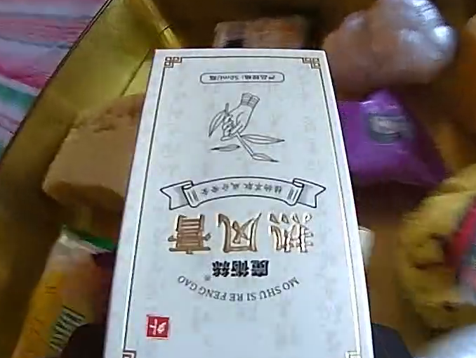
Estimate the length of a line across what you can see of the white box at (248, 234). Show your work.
Real size ≈ 5.0 cm
Endpoints: (121, 232), (358, 236)
Size in pixels = sqrt((358 - 121)^2 + (236 - 232)^2) = 237 px
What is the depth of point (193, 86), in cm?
11.1
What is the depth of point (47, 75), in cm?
31.2
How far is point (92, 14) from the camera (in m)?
0.326
